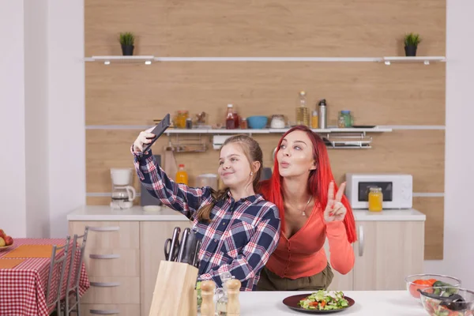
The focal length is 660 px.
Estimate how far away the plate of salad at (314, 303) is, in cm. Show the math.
Edges: (282, 301), (354, 301)
Physical span: about 24.3 cm
Span in pixels = 354 - 282 = 72 px
Depth = focal length * physical span / span in pixels = 660 * 24.3 / 72 = 222.8 cm
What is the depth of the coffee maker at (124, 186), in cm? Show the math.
Edges: (123, 168), (123, 209)
Physical span: about 29.0 cm
Span in pixels = 209 - 168 = 41 px
Depth = focal length * physical span / span in pixels = 660 * 29.0 / 41 = 466.8 cm
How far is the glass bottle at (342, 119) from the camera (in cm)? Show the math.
Edges: (340, 111), (341, 127)
Physical span: about 11.9 cm
Span in pixels = sqrt((341 - 340)^2 + (127 - 111)^2) = 16 px
Depth = focal length * physical span / span in pixels = 660 * 11.9 / 16 = 490.9 cm
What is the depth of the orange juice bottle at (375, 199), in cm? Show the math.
Edges: (375, 187), (375, 211)
Physical span: about 16.8 cm
Span in pixels = 211 - 187 = 24 px
Depth = focal length * physical span / span in pixels = 660 * 16.8 / 24 = 462.0 cm
